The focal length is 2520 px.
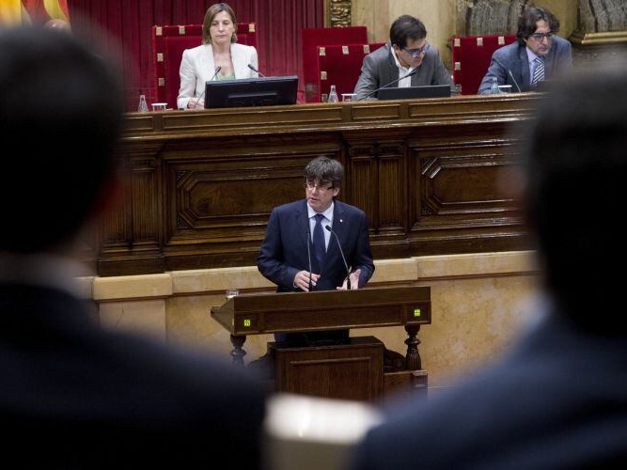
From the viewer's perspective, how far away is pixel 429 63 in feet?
48.2

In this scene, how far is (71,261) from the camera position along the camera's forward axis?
2.08m

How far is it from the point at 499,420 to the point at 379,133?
11.2 m

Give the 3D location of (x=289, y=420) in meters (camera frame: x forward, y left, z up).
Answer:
(2.28, 0.02, -0.17)

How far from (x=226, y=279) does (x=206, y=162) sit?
2.04 ft

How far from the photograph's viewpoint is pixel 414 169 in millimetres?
13414

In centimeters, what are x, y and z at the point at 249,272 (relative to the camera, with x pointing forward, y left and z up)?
(1296, 33, -19)

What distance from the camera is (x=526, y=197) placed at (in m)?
2.14

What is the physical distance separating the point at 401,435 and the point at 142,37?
19396mm

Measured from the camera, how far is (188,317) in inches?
506

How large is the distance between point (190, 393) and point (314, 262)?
9873 mm

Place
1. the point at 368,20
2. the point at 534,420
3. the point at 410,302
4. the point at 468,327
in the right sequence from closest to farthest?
1. the point at 534,420
2. the point at 410,302
3. the point at 468,327
4. the point at 368,20

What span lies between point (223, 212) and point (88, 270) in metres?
0.78

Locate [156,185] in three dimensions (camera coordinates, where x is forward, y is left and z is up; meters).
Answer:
(12.86, 0.80, 0.25)

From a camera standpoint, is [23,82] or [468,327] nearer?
[23,82]

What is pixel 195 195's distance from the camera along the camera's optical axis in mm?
13011

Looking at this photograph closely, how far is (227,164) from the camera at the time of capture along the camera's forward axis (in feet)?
42.8

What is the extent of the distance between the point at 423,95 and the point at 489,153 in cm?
48

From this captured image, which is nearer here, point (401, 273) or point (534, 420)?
point (534, 420)

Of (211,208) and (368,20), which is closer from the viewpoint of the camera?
(211,208)

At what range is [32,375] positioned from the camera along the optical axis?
78.1 inches

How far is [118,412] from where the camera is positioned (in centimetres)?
200

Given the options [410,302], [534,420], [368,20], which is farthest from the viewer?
[368,20]
